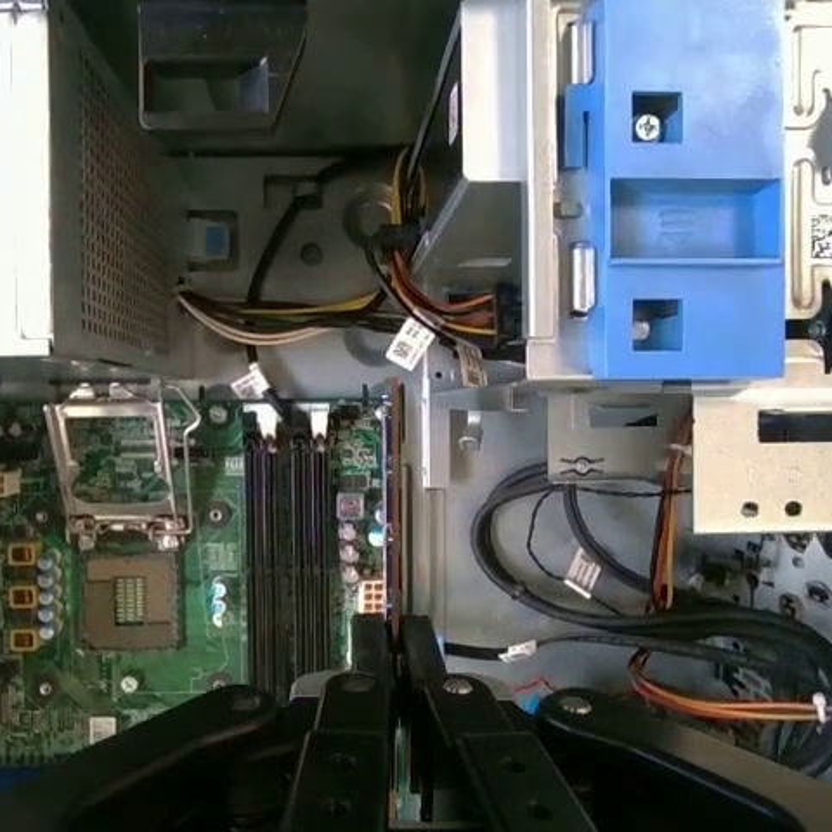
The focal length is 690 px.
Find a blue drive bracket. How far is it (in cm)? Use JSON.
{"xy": [675, 125], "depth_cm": 14.4}
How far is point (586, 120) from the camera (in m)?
0.149
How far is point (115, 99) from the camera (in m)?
0.197
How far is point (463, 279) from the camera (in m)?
0.265
